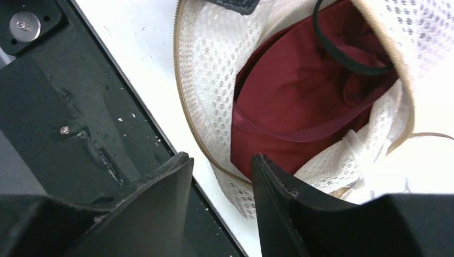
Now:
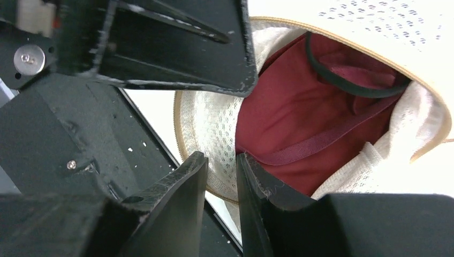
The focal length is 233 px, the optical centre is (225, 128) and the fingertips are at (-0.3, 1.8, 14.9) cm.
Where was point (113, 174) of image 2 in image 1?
[103, 141]
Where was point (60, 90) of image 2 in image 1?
[55, 59]
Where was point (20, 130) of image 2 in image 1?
[16, 94]
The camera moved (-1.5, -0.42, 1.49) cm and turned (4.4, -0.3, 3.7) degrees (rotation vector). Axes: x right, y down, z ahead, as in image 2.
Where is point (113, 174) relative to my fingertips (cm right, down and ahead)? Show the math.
Same point in image 1: (103, 141)
Lens distortion: small
With the camera's turn undone = (103, 141) rotated by (-4.4, 0.3, -3.7) degrees = (105, 167)
Parallax in x = 105 − 113 = -8 px, too small to triangulate
Depth ≈ 22.3 cm
Right of the camera = (x − centre x) × depth / focal length = (113 − 225) × 22.3 / 233 = -10.7 cm
Down from the camera = (y − centre y) × depth / focal length = (174 − 128) × 22.3 / 233 = 4.4 cm
Offset = (right, down, depth) − fingertips = (-10.7, 4.4, 22.3) − (-0.3, 1.8, 14.9) = (-10.4, 2.6, 7.4) cm
Between the fingers? no
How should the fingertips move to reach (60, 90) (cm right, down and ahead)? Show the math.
Same point in image 1: (55, 59)
Lens distortion: small
With the camera's turn undone = (55, 59) rotated by (-4.4, 0.3, -3.7) degrees = (56, 89)
Parallax in x = 56 − 60 = -4 px, too small to triangulate
Depth ≈ 22.5 cm
Right of the camera ≈ -16.1 cm
Down from the camera ≈ -3.7 cm
Offset = (right, down, depth) − fingertips = (-16.1, -3.7, 22.5) − (-0.3, 1.8, 14.9) = (-15.8, -5.5, 7.6) cm
Between the fingers? no
